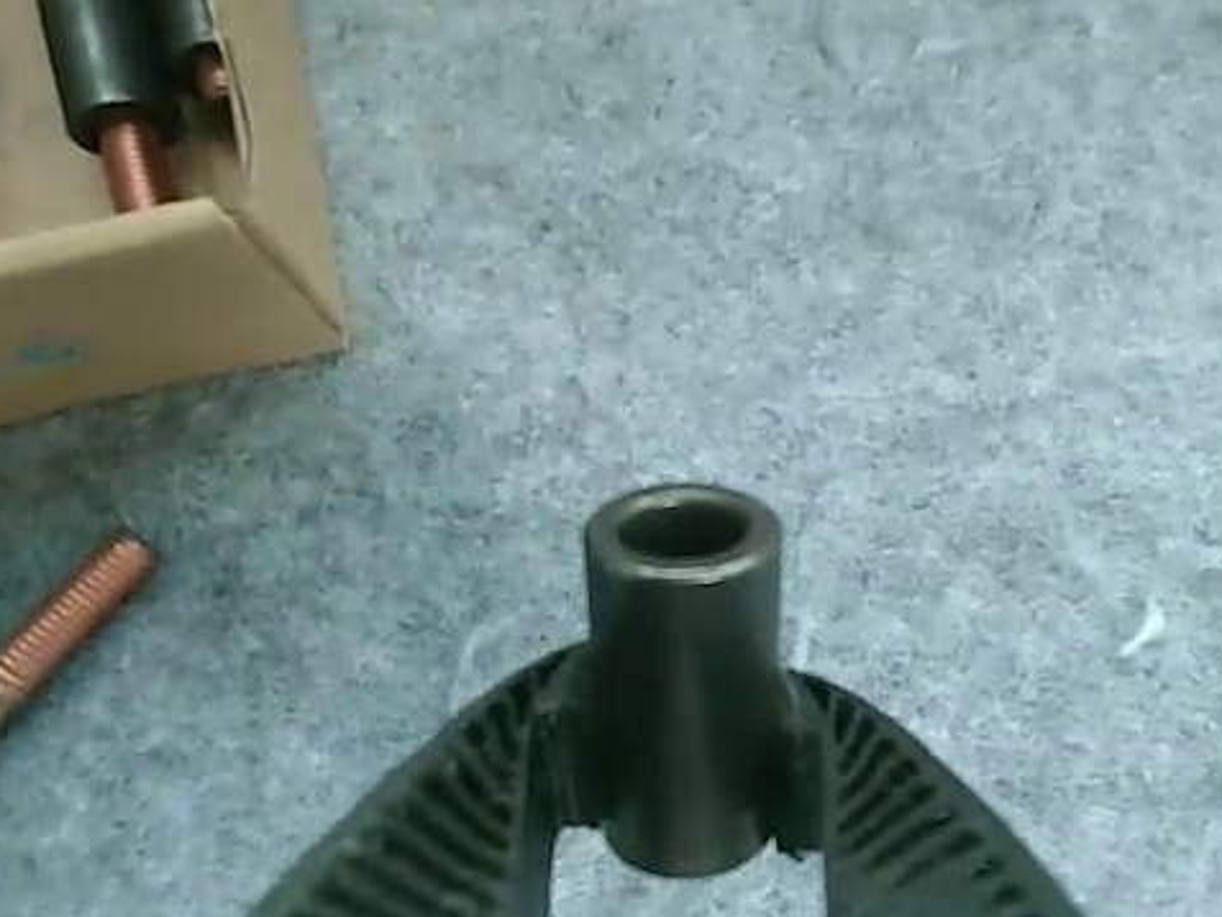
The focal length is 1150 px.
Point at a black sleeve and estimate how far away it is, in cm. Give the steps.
Position in the image: (682, 595)
Opposite edges: (569, 695), (783, 668)
Size in the image = √((783 − 569)² + (695 − 668)²) = 216 px
Physical size ≈ 2.1 cm
Depth = focal length × physical size / size in the image = 1150 × 2.1 / 216 = 11.2 cm
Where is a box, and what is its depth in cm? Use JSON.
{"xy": [85, 329], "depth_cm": 16.8}
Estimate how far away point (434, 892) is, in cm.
8.9
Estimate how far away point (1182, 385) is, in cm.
20.4
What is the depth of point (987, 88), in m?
0.215
